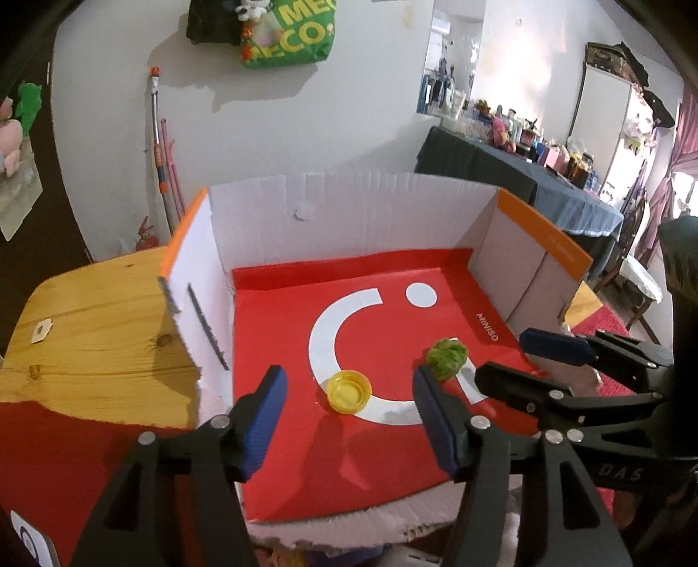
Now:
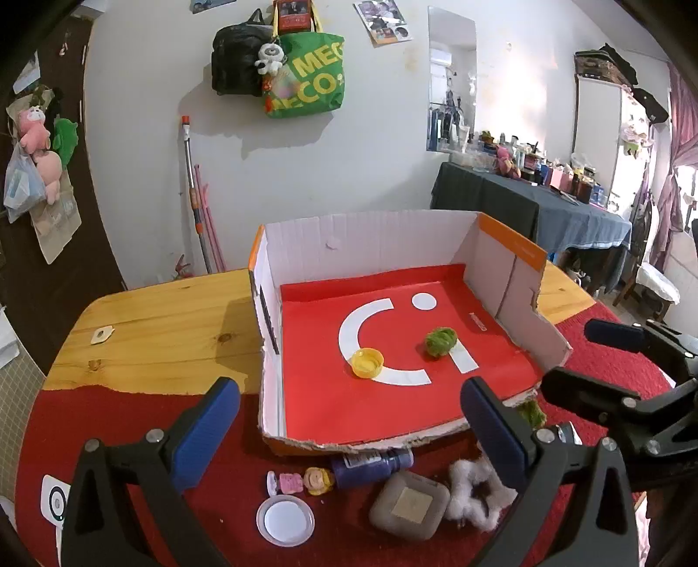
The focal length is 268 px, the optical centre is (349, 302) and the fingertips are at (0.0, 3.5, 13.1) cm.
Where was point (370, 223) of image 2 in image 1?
[357, 188]
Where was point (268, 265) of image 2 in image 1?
[212, 241]
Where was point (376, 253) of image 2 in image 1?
[362, 228]
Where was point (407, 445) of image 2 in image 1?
[409, 537]
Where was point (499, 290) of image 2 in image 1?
[516, 289]
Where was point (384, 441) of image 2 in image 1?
[374, 514]
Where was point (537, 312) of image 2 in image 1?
[564, 328]
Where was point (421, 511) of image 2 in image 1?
out of view
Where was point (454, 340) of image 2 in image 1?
[464, 359]
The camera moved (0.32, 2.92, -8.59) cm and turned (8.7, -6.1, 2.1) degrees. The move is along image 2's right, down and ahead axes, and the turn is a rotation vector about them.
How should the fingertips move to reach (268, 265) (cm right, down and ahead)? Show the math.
In image 1: (212, 241)
Lens distortion: too large to triangulate
Depth ≈ 29.0 cm
Right of the camera ≈ -9.2 cm
Down from the camera ≈ -4.2 cm
From the fingertips = (right, down, depth) − fingertips = (-9.2, -4.2, 29.0) − (0.0, 3.5, 13.1) = (-9.2, -7.7, 15.9) cm
If I closed now, would that point be between the fingertips? no
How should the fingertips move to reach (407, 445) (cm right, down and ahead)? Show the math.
In image 1: (409, 537)
Lens distortion: too large to triangulate
Depth ≈ 15.4 cm
Right of the camera ≈ 3.8 cm
Down from the camera ≈ 9.3 cm
From the fingertips = (right, down, depth) − fingertips = (3.8, 9.3, 15.4) − (0.0, 3.5, 13.1) = (3.8, 5.8, 2.3) cm
If I closed now, would that point be between the fingertips? no
